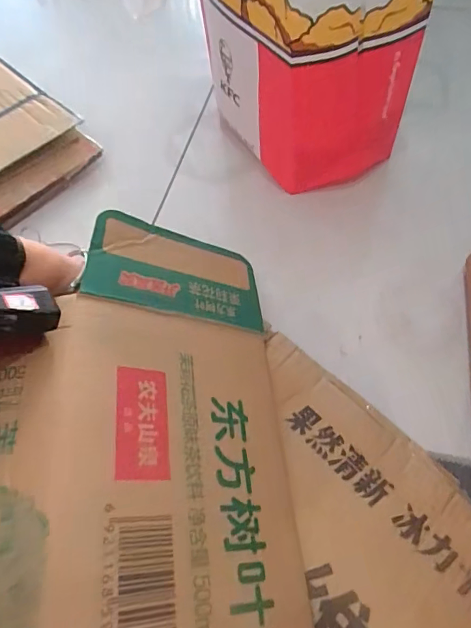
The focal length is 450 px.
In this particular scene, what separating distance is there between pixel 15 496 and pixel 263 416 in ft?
0.679

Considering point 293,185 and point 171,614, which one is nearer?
point 171,614

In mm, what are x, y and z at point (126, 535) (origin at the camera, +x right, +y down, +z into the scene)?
(-68, 139, 306)

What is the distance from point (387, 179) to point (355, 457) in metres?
0.382

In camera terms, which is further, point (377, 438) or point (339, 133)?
point (339, 133)

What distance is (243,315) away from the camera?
0.468m

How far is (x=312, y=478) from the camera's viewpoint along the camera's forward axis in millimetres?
413

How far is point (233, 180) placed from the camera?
24.46 inches

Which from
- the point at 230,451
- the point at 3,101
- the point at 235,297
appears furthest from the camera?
the point at 3,101

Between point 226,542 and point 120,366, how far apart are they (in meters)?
0.150

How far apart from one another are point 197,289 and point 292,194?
22.7cm

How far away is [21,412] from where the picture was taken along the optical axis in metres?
0.329

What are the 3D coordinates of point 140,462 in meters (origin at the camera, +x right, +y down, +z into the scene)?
(-0.066, 0.104, 0.336)

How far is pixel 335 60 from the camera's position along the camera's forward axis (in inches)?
16.67

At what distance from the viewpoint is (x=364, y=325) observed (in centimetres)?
49.3

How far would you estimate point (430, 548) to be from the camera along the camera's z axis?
0.379 meters

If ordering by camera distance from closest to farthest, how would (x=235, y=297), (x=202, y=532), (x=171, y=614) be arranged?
1. (x=171, y=614)
2. (x=202, y=532)
3. (x=235, y=297)

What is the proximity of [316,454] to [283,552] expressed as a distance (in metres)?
0.088

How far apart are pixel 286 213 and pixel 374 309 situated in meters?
0.175

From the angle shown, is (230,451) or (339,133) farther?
(339,133)

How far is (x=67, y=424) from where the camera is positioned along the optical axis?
0.327 m

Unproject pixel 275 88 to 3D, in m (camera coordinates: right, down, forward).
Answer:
(0.045, -0.251, 0.484)

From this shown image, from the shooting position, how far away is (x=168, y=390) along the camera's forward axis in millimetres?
379
